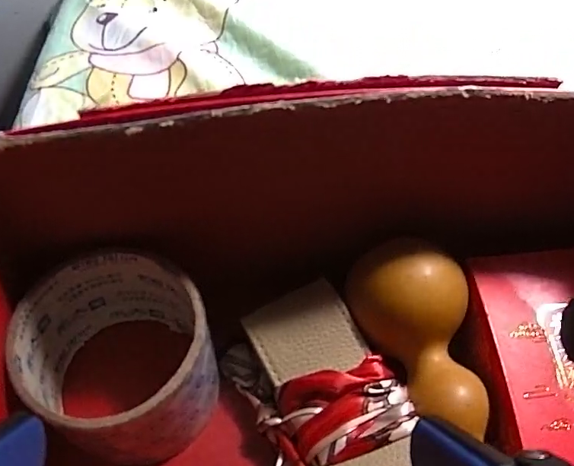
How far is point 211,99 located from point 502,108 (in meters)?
0.109

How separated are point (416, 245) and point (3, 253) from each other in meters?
0.174

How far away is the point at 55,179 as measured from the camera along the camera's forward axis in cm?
19.5

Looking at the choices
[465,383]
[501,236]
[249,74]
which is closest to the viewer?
[465,383]

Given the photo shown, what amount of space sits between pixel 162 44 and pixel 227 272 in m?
0.234

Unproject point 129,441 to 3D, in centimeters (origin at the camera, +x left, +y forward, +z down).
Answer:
(6.1, 20.3, 8.0)

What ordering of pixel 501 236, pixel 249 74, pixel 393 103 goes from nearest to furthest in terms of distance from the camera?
pixel 393 103 → pixel 501 236 → pixel 249 74

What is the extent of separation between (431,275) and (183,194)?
0.107 metres

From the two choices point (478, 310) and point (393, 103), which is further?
point (478, 310)

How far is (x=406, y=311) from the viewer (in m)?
0.231

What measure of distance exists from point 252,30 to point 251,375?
28.0 cm

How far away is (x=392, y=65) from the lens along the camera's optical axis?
410 millimetres

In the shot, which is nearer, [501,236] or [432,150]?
[432,150]

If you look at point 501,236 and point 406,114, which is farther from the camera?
point 501,236

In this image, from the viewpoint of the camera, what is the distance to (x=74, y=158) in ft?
0.618

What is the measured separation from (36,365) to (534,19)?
19.36 inches

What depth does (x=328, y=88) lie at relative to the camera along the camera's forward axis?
0.642ft

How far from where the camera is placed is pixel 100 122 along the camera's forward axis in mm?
184

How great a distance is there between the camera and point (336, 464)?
0.681 feet

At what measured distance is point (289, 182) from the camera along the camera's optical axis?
219mm

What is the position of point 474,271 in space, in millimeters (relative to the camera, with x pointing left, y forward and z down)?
(-86, 249, 16)

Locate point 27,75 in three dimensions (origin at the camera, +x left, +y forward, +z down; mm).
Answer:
(311, 621, -198)

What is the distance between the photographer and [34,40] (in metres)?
0.585
